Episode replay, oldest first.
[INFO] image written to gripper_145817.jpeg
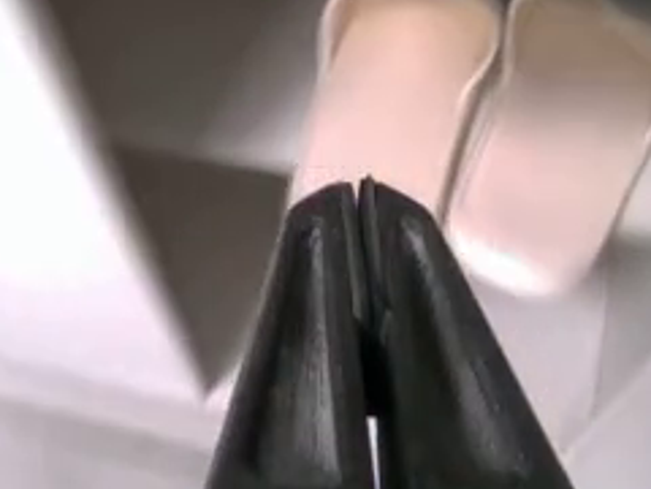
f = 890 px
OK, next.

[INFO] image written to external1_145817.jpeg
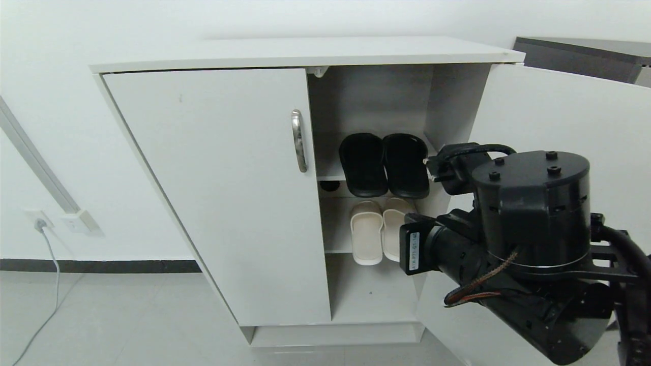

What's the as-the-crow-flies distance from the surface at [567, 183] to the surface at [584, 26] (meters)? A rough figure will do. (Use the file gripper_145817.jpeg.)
0.07m
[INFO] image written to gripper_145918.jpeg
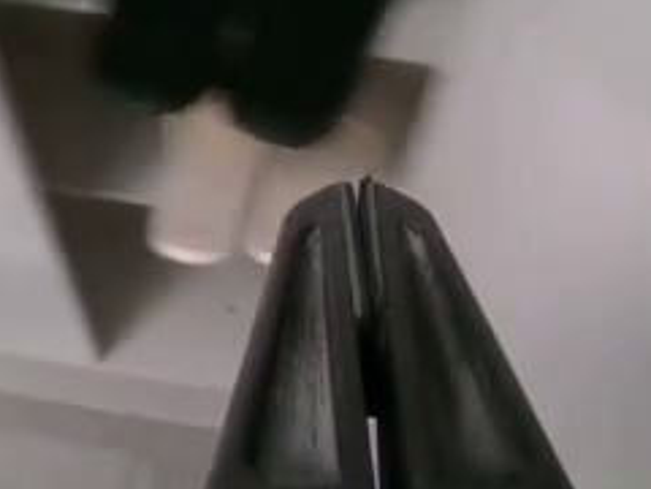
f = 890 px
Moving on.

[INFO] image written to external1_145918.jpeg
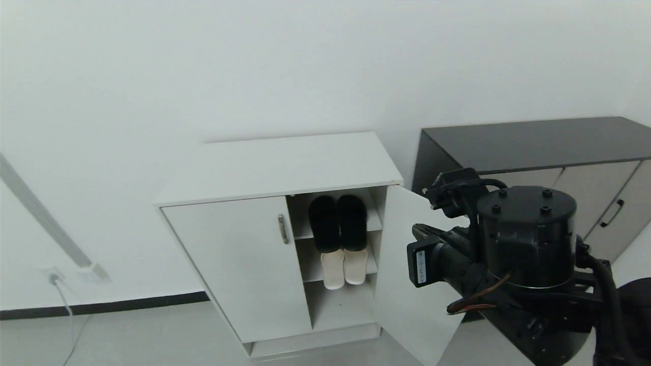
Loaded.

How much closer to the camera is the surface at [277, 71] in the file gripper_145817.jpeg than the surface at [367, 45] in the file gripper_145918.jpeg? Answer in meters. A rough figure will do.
0.07m
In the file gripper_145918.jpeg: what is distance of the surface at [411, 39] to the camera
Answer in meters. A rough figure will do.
0.54m
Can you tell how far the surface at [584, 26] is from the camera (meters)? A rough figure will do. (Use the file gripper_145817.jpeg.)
0.39m
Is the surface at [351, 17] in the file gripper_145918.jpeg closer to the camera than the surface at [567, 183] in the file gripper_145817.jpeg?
no
